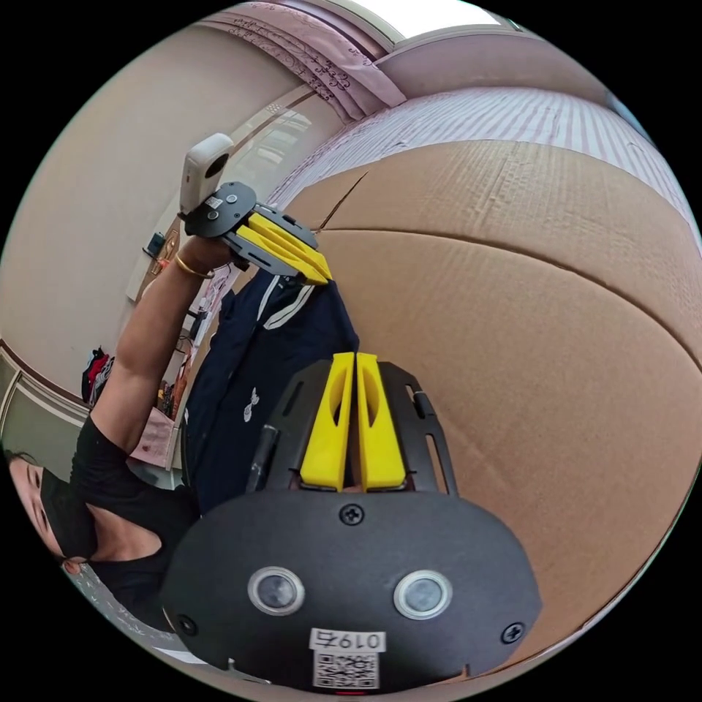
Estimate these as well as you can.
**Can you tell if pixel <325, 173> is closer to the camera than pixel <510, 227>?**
no

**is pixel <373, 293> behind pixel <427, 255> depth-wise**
yes

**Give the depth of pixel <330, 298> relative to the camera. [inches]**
~16.0 in

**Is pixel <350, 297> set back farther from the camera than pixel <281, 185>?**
no

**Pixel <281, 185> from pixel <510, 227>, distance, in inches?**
~103.7 in

